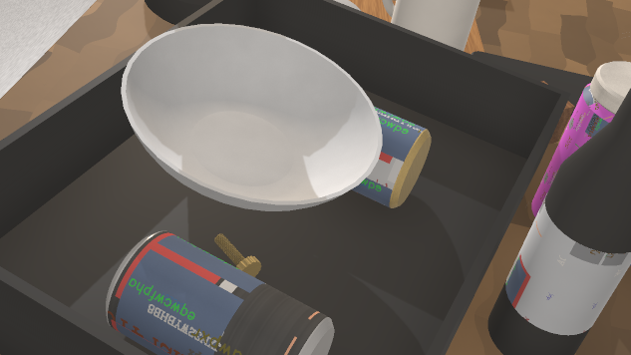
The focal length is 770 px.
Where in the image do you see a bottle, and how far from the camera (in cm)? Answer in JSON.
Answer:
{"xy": [597, 214], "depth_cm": 42.7}

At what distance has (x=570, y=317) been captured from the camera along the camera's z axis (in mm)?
479

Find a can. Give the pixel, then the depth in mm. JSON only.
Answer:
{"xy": [218, 322], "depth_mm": 423}

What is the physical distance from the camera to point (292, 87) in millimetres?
586

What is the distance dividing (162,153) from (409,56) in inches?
10.57

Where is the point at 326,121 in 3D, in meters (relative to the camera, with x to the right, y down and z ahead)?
(0.008, -0.042, 0.572)

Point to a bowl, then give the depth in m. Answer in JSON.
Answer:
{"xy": [250, 117], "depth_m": 0.570}

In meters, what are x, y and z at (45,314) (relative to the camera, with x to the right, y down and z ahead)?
(-0.142, 0.072, 0.404)

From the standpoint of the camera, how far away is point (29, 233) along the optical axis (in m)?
0.527

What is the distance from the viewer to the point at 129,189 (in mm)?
574

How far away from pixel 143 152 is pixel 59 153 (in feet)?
0.268

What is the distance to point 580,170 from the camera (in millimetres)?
433

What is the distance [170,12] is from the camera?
74.8 cm

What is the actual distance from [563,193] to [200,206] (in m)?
0.261

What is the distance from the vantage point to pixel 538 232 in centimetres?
46.8

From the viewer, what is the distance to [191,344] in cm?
42.7
